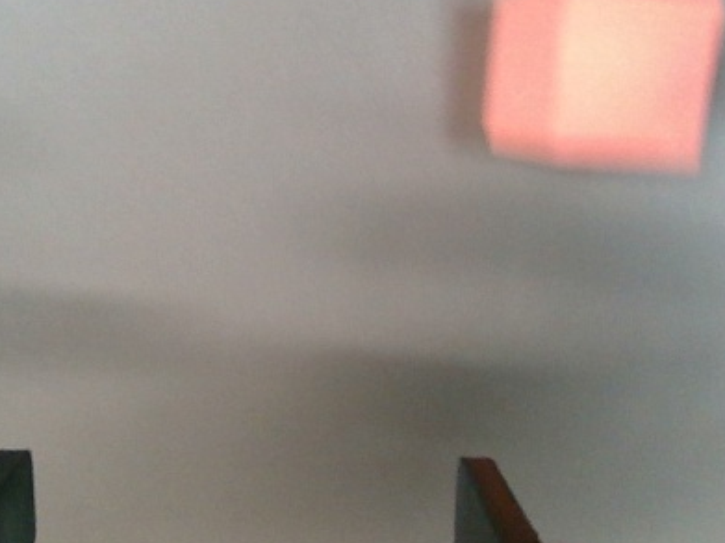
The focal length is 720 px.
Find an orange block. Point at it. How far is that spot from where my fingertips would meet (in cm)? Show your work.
Where the fingertips would meet: at (246, 492), depth ≈ 16.4 cm
Orange block: at (605, 45), depth ≈ 24.3 cm
Forward = object depth − fingertip depth = 24.3 − 16.4 = 7.9 cm
Right of the fingertips ≈ 11.7 cm
Down from the fingertips ≈ -12.2 cm
Straight-line distance = √(forward² + right² + down²) = √(7.9² + 11.7² + (-12.2)²) = 18.7 cm
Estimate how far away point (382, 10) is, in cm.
29.6
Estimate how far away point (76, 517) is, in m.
0.321
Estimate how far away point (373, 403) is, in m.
0.328
